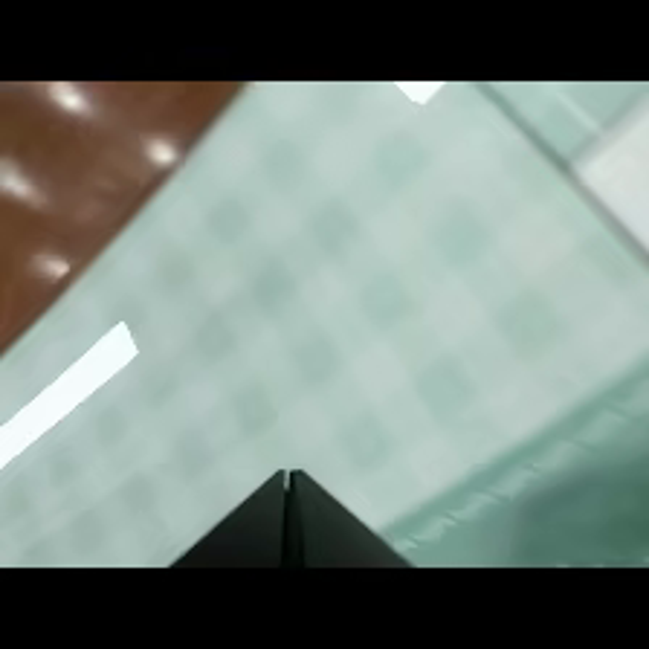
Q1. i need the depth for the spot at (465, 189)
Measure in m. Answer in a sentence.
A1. Looking through the camera, the spot at (465, 189) is about 0.514m away.

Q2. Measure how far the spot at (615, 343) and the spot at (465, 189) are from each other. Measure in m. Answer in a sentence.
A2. The distance from the spot at (615, 343) to the spot at (465, 189) is 0.160m.

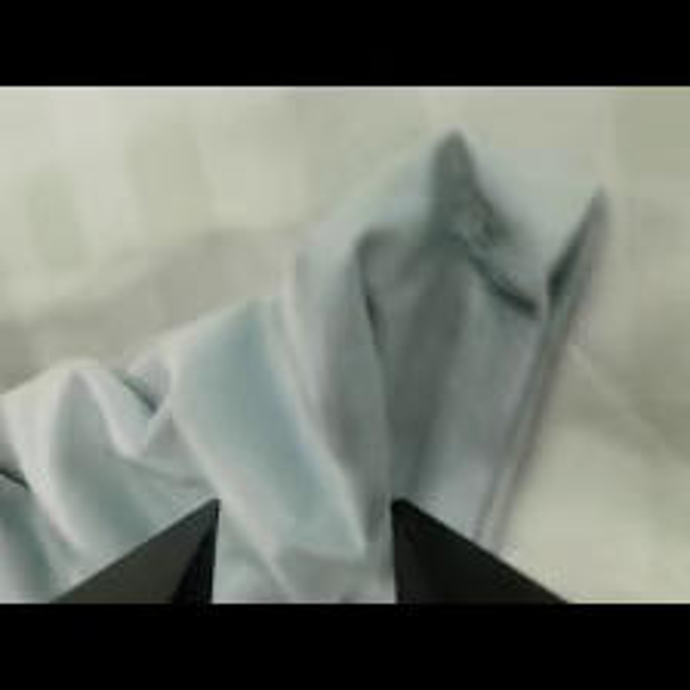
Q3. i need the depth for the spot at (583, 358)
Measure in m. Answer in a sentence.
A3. Looking through the camera, the spot at (583, 358) is about 0.148m away.

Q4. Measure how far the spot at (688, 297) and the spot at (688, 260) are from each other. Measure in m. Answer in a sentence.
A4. The distance from the spot at (688, 297) to the spot at (688, 260) is 0.007m.

